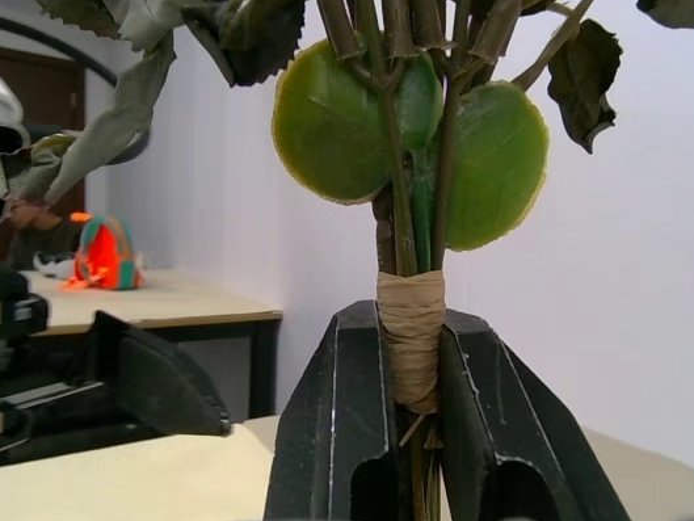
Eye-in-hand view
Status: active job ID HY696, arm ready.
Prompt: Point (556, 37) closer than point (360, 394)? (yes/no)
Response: no

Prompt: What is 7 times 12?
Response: It's 84.

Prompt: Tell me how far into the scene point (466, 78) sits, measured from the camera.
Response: approx. 0.084 meters

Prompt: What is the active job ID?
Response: HY696

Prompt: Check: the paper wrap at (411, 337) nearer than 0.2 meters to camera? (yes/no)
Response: yes

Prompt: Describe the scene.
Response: A black gripper holds a bundle of plant stems with green and dried leaves in a room with pale walls. Behind it are light-topped tables, and an orange and teal item sits on the one at the left. More black equipment is partly visible at the left edge.

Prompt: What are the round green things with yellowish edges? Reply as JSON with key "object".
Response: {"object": "leaves"}

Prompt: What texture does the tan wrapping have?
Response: It looks wrinkled, with creases running around it.

